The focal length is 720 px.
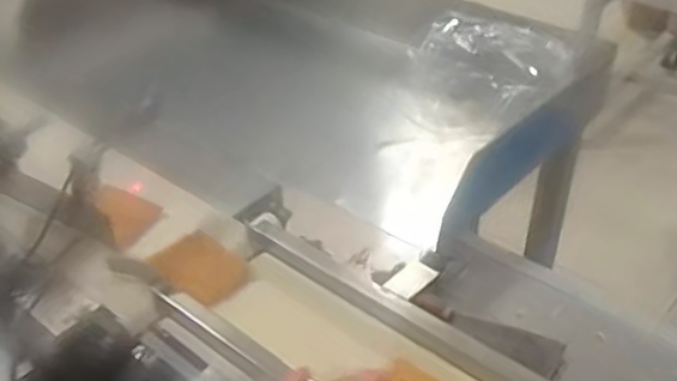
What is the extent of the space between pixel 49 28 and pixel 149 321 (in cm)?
55.5

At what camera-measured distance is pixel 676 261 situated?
2.05 metres

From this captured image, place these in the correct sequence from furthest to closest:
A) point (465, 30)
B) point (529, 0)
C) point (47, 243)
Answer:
point (529, 0), point (465, 30), point (47, 243)

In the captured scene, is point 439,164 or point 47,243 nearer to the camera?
point 47,243

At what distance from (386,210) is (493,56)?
0.811 feet

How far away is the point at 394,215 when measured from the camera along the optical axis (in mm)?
973

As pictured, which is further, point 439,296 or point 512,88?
point 512,88

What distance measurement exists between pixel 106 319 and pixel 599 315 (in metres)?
0.47

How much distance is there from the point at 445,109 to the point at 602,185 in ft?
4.59

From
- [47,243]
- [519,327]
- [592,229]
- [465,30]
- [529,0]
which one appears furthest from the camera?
[529,0]

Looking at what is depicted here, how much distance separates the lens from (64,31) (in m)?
1.06

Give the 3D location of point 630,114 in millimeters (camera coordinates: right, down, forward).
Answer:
(1116, -290, 2754)

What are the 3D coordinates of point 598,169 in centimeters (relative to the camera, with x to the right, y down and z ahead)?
(81.1, -6.5, 225.2)

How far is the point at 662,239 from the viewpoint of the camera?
2104mm

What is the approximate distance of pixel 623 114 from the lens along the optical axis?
2.73 meters

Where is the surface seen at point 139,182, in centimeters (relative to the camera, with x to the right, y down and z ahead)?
(-22.6, -0.9, 82.5)

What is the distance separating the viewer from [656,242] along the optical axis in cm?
207.8

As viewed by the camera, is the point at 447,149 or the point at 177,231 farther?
the point at 447,149

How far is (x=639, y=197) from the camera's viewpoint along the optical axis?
2.22 m

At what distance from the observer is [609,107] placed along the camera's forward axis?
9.061ft

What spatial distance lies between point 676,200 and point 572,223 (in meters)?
0.51

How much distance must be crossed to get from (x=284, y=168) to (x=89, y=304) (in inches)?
12.46

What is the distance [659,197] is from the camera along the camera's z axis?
2247mm
